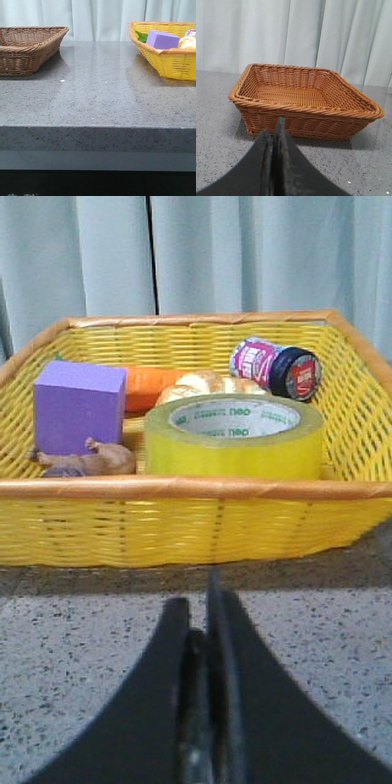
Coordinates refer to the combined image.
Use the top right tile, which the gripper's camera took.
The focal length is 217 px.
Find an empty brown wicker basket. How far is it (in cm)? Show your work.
Position in the image: (304, 116)
Edge pixels: (229, 98), (381, 107)
Span in the image = √((381 - 229)² + (107 - 98)²) = 152 px
Real span ≈ 23.8 cm
Depth = focal length × real span / span in the image = 217 × 23.8 / 152 = 34.0 cm
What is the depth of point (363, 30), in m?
0.758
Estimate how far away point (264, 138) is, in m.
0.102
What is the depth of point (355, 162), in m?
0.310
